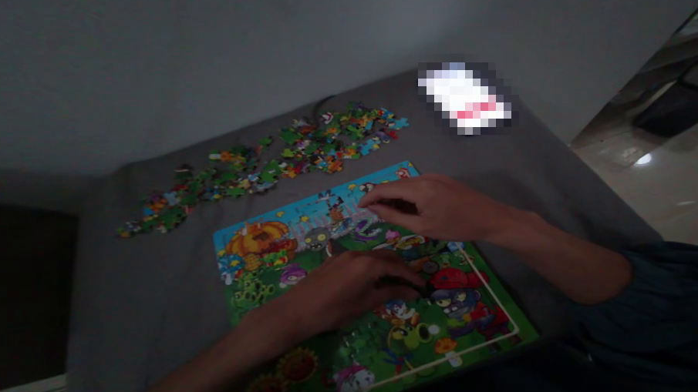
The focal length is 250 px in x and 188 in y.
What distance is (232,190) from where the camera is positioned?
41.5 cm

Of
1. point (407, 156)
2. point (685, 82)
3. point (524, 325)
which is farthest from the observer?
point (685, 82)

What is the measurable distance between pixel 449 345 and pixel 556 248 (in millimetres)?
165

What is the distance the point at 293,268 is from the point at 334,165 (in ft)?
0.63

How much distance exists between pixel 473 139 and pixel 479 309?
0.921ft

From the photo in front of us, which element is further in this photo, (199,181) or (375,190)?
(199,181)

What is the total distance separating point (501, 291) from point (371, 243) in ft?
0.53

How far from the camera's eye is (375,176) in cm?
34.4

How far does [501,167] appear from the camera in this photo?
28.3cm

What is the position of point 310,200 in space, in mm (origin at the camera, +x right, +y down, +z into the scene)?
(-50, 9, 363)

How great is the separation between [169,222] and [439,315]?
41.1 cm

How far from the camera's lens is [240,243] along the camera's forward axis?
371 mm

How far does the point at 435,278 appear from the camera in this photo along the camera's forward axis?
24.9cm

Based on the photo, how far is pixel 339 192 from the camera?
0.35m

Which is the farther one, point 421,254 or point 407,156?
point 407,156

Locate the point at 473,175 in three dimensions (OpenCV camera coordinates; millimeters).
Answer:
(158, -36, 290)

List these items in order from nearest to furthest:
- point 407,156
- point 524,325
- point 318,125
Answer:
point 524,325, point 407,156, point 318,125

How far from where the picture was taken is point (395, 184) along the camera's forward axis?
0.20 m

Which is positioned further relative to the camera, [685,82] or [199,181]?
[685,82]

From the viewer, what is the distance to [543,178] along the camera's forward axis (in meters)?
0.26

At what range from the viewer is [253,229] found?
37.5 cm

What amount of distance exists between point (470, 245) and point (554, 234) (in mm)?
99

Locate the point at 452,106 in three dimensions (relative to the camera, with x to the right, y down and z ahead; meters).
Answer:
(0.148, -0.173, 0.339)
